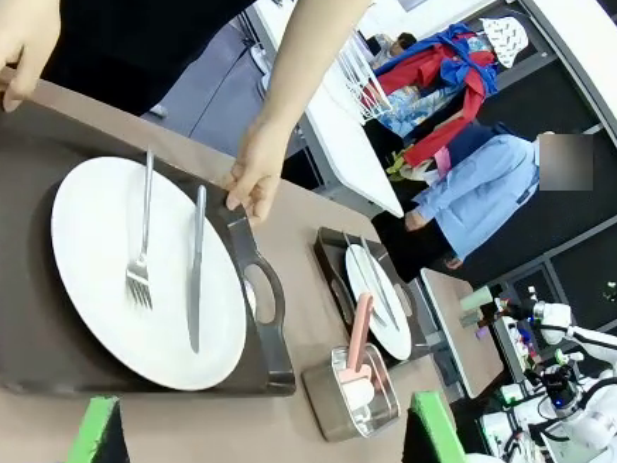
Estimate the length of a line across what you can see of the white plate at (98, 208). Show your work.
Physical size ≈ 25.5 cm
Edges: (77, 167), (219, 380)
Size in the image = √((219 - 77)² + (380 - 167)²) = 256 px
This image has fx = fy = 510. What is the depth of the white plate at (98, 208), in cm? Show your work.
Distance = focal length × physical size / size in the image = 510 × 25.5 / 256 = 50.8 cm
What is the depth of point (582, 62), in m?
3.484
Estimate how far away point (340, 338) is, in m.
0.833
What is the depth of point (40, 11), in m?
0.399
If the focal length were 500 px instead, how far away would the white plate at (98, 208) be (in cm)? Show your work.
Distance = focal length × physical size / size in the image = 500 × 25.5 / 256 = 49.8 cm
